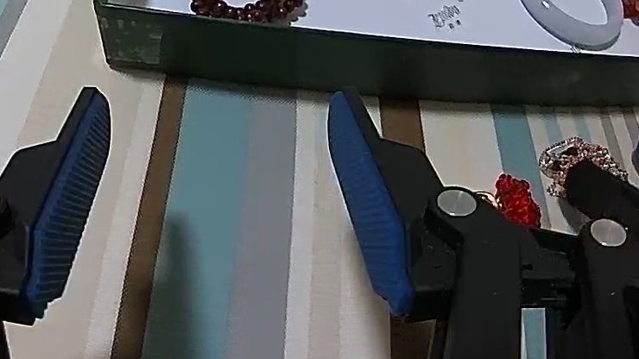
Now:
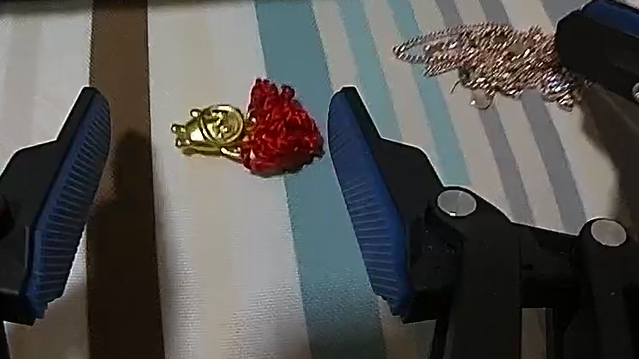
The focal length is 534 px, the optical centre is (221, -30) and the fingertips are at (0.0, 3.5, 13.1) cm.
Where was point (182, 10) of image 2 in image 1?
[442, 117]
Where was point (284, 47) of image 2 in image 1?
[513, 152]
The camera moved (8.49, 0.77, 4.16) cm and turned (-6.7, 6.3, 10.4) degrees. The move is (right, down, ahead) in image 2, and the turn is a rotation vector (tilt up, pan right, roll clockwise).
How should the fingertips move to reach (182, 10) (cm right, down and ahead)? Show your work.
In image 1: (442, 117)
Lens distortion: too large to triangulate
Depth by eye ≈ 16.3 cm
Right of the camera = (x - centre x) × depth / focal length = (182 - 221) × 16.3 / 534 = -1.2 cm
Down from the camera = (y - centre y) × depth / focal length = (10 - (-30)) × 16.3 / 534 = 1.2 cm
From the fingertips = (right, down, depth) - fingertips = (-1.2, 1.2, 16.3) - (0.0, 3.5, 13.1) = (-1.2, -2.3, 3.2) cm
Would closing now pinch that exact spot? no
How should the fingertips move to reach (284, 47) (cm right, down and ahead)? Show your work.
In image 1: (513, 152)
Lens distortion: too large to triangulate
Depth by eye ≈ 15.5 cm
Right of the camera = (x - centre x) × depth / focal length = (284 - 221) × 15.5 / 534 = 1.8 cm
Down from the camera = (y - centre y) × depth / focal length = (47 - (-30)) × 15.5 / 534 = 2.2 cm
From the fingertips = (right, down, depth) - fingertips = (1.8, 2.2, 15.5) - (0.0, 3.5, 13.1) = (1.8, -1.3, 2.4) cm
Would closing now pinch that exact spot? no
